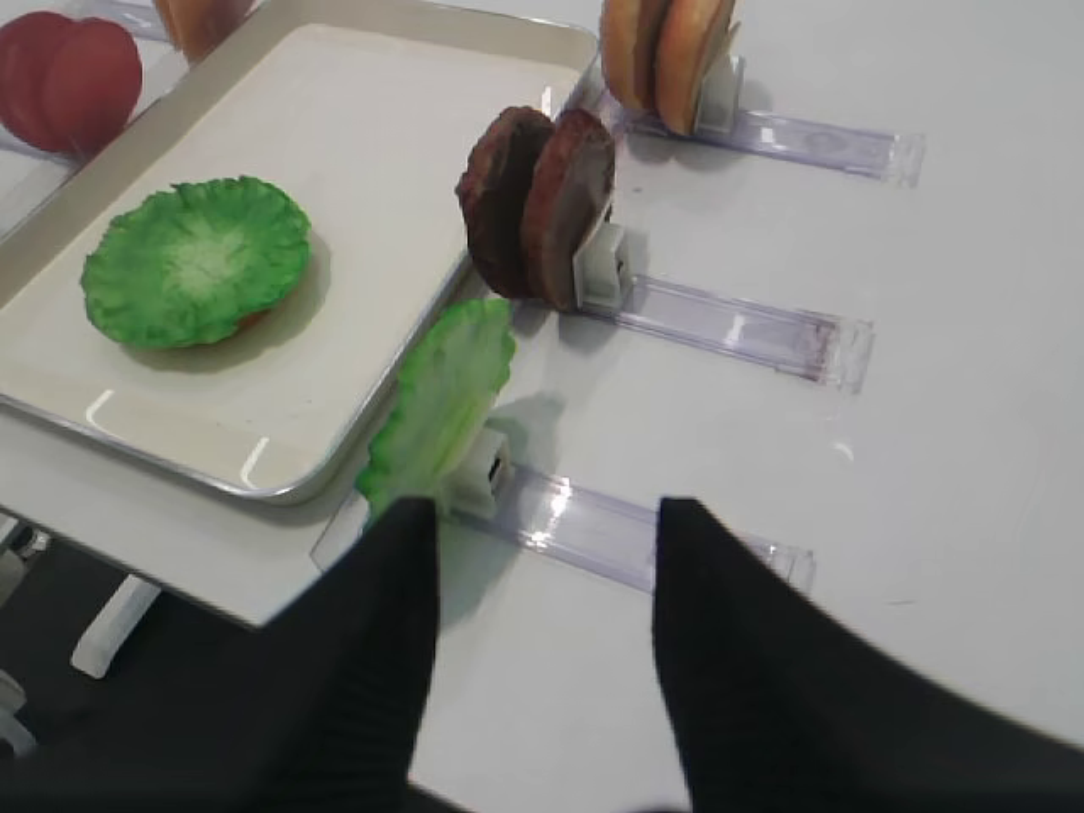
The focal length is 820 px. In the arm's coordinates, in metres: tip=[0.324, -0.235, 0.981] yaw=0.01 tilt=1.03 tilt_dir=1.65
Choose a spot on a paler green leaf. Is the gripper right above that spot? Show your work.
Paler green leaf: at (441, 407)
Where the gripper would land: below the picture
Gap right in the picture ≈ -0.050 m
Gap up in the picture ≈ 0.117 m
Picture right, in the arm's axes = (cos(yaw), sin(yaw)) = (cos(0.01), sin(0.01)) = (1.000, 0.010)
Picture up, in the arm's axes = (-sin(yaw), cos(yaw)) = (-0.010, 1.000)
Move = gap right × picture right + gap up × picture up = -0.050 × (1.000, 0.010) + 0.117 × (-0.010, 1.000) = (-0.051, 0.117) m
New position = tip + move = (0.324, -0.235) + (-0.051, 0.117) = (0.273, -0.118) m
Length of the move = √((-0.051)² + 0.117²) = 0.128 m
Lined up (within 0.02 m)? 0.128 ≥ 0.02, so no
